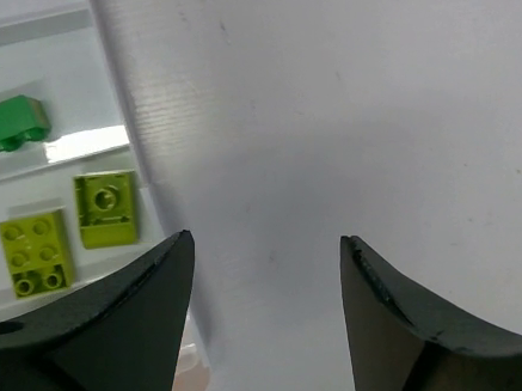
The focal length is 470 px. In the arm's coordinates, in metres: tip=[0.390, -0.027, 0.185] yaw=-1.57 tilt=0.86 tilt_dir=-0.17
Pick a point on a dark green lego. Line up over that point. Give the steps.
Dark green lego: at (16, 121)
Going straight down, the gripper lands at: (226, 203)
Gap right in the picture ≈ -0.120 m
Gap up in the picture ≈ 0.048 m
Picture right, in the arm's axes = (cos(yaw), sin(yaw)) = (cos(-1.57), sin(-1.57)) = (0.001, -1.000)
Picture up, in the arm's axes = (-sin(yaw), cos(yaw)) = (1.000, 0.001)
Move = gap right * picture right + gap up * picture up = -0.120 * (0.001, -1.000) + 0.048 * (1.000, 0.001) = (0.048, 0.120) m
Target = tip + move = (0.390, -0.027) + (0.048, 0.120) = (0.438, 0.093) m
Distance to move = sqrt(0.048^2 + 0.120^2) = 0.129 m
Lined up to begin with (within 0.02 m)? 0.129 >= 0.02, so no
